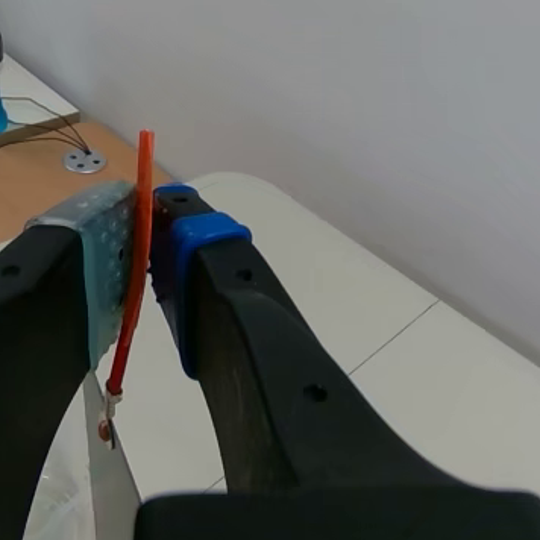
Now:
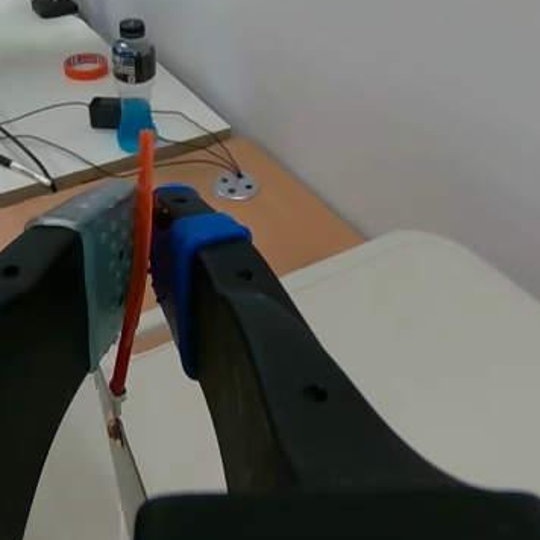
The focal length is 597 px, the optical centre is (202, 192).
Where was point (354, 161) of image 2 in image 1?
[187, 131]
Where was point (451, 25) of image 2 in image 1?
[253, 7]
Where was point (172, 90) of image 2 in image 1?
[20, 78]
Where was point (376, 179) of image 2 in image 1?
[206, 145]
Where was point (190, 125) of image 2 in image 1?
[40, 109]
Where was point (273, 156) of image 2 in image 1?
[119, 135]
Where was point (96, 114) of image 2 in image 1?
out of view
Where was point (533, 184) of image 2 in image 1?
[322, 134]
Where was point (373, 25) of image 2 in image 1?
[194, 9]
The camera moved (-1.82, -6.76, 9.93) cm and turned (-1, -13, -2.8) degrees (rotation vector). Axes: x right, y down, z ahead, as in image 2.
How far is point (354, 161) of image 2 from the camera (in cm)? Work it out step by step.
Match in image 1: (187, 131)
Lens distortion: small
Without the rotation = (187, 131) rotated by (1, 13, 2.8) degrees = (328, 122)
Disparity in y = 122 - 161 = -39 px
Pixels from centre = 122 - 192 = -70 px
Depth = (focal length * move down - pixels from centre * move ahead) / disparity = (597 * (-6.76) - (-70) * 9.93) / (-39) = (-4035.72 - (-695.1)) / (-39) = -3340.62 / (-39) = 85.7 cm
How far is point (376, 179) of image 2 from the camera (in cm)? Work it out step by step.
Match in image 1: (206, 145)
Lens distortion: small
Without the rotation = (206, 145) rotated by (1, 13, 2.8) degrees = (347, 137)
Disparity in y = 137 - 179 = -42 px
Pixels from centre = 137 - 192 = -55 px
Depth = (focal length * move down - pixels from centre * move ahead) / disparity = (597 * (-6.76) - (-55) * 9.93) / (-42) = (-4035.72 - (-546.15)) / (-42) = -3489.57 / (-42) = 83.1 cm
